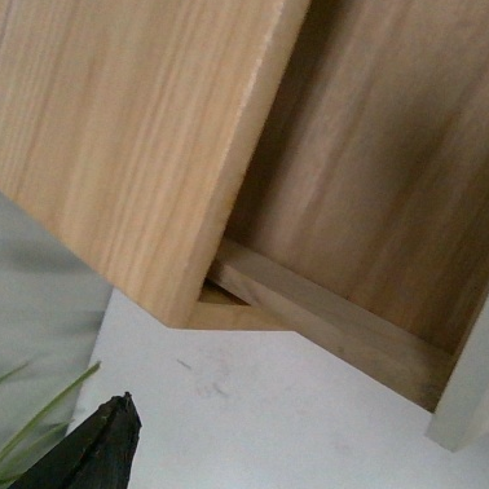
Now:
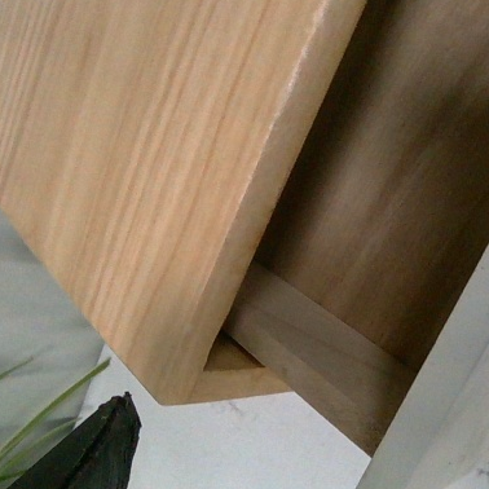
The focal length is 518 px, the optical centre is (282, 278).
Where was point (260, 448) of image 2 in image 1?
[244, 425]
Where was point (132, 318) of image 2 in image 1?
[141, 267]
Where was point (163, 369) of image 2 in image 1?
[168, 298]
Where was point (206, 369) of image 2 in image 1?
[199, 300]
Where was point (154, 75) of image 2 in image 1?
[149, 85]
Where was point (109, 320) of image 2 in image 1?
[121, 272]
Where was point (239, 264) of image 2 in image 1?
[222, 215]
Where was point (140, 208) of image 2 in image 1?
[143, 185]
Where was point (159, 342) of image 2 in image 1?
[164, 279]
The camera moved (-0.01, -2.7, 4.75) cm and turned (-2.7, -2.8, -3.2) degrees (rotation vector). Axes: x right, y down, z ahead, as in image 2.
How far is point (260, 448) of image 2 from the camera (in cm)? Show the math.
Match in image 1: (244, 425)
Lens distortion: small
With the camera's turn undone = (244, 425) rotated by (2.7, 2.8, 3.2) degrees = (262, 397)
Disparity in y = 397 - 448 = -51 px
Pixels from centre = 397 - 278 = 119 px
Depth = (focal length * move down - pixels from centre * move ahead) / disparity = (518 * (-2.7) - 119 * 4.75) / (-51) = (-1398.6 - 565.25) / (-51) = -1963.85 / (-51) = 38.5 cm
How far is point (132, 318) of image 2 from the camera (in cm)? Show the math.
Match in image 1: (141, 267)
Lens distortion: small
With the camera's turn undone = (141, 267) rotated by (2.7, 2.8, 3.2) degrees = (169, 236)
Disparity in y = 236 - 318 = -82 px
Pixels from centre = 236 - 278 = -42 px
Depth = (focal length * move down - pixels from centre * move ahead) / disparity = (518 * (-2.7) - (-42) * 4.75) / (-82) = (-1398.6 - (-199.5)) / (-82) = -1199.1 / (-82) = 14.6 cm
